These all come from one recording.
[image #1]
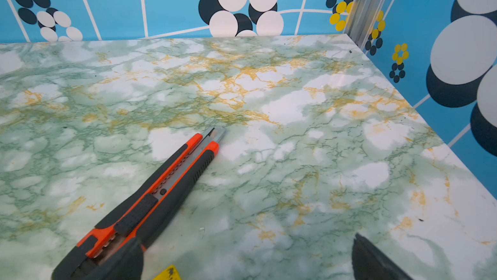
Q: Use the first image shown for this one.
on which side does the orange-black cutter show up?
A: Left.
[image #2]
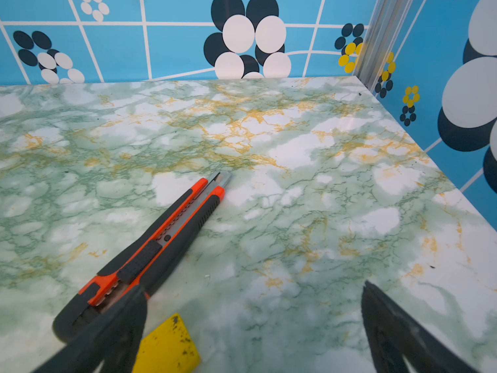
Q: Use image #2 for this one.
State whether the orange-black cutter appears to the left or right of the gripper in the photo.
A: Left.
